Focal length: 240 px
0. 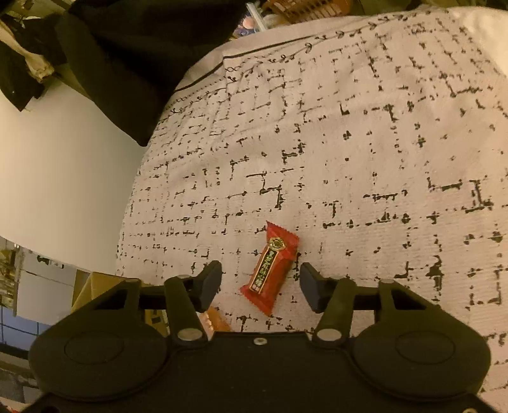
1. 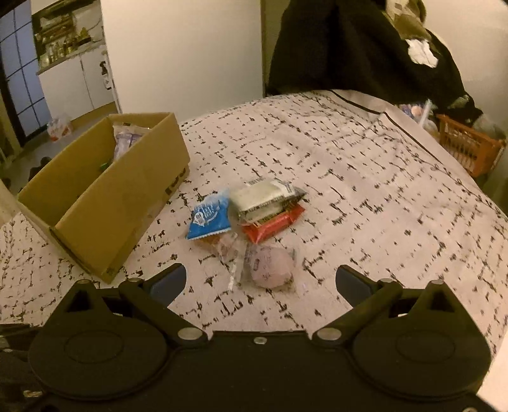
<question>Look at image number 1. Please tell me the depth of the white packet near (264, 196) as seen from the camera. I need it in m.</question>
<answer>0.243 m</answer>
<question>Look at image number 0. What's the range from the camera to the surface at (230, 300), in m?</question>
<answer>0.214 m</answer>
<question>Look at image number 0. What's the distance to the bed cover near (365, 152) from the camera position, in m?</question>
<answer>0.175 m</answer>
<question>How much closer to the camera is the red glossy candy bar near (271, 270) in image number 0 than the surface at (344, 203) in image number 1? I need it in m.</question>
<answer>0.089 m</answer>
